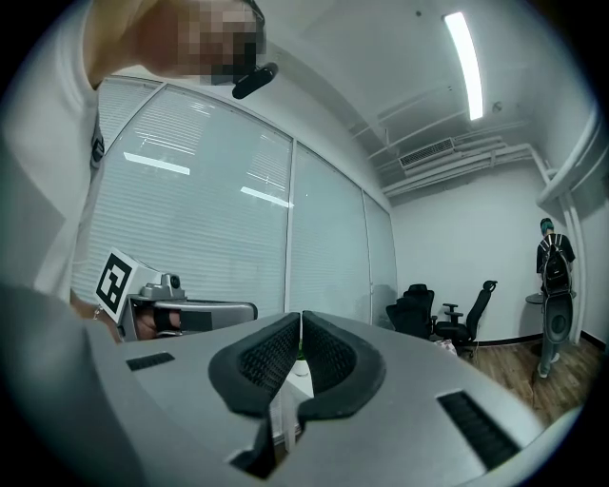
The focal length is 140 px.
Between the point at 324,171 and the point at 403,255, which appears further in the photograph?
the point at 403,255

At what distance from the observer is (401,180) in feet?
7.821

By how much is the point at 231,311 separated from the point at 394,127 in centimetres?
288.1

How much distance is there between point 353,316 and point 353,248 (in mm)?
649

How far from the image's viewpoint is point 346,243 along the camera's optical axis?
4.320 feet

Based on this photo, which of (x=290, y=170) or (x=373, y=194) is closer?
(x=290, y=170)

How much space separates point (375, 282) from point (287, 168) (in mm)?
1547

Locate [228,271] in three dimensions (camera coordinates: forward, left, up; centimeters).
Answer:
(65.1, 37.1, -15.3)

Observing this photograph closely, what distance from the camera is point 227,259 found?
66.0 centimetres

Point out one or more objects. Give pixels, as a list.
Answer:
- person (568, 249)

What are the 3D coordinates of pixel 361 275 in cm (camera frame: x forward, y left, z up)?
(139.5, -58.5, -35.8)

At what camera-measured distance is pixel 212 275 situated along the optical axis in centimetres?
59.9

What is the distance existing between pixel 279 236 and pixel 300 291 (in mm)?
375

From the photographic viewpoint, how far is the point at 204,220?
2.006 ft

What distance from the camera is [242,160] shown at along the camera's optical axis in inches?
30.76

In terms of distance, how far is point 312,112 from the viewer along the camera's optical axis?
4.605 feet

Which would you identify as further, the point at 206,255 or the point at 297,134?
the point at 297,134

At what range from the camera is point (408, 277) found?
7.172 ft
